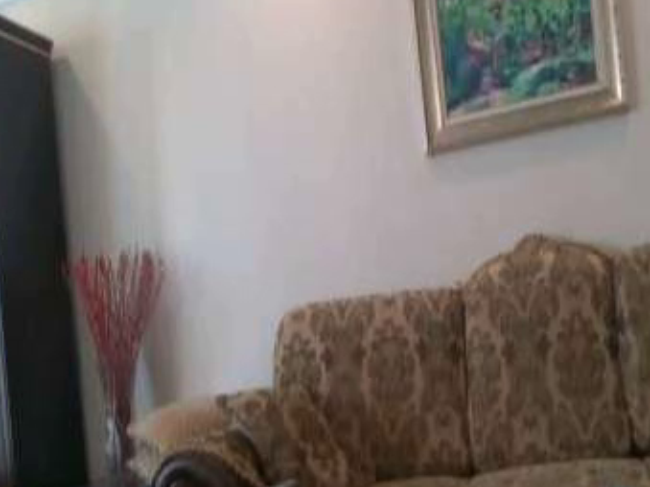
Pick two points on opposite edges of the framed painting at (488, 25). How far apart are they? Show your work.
Actual size ~ 77.4 cm
Opposite edges: (417, 32), (615, 13)
Size in the image = sqrt((615 - 417)**2 + (32 - 13)**2) = 199 px
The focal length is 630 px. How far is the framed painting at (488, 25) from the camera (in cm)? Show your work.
Depth = focal length * actual size / size in the image = 630 * 77.4 / 199 = 245.0 cm
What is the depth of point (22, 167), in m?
2.734
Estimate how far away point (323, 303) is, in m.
2.388
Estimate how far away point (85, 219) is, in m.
2.954
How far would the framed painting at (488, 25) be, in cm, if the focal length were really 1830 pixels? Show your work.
Depth = focal length * actual size / size in the image = 1830 * 77.4 / 199 = 711.8 cm
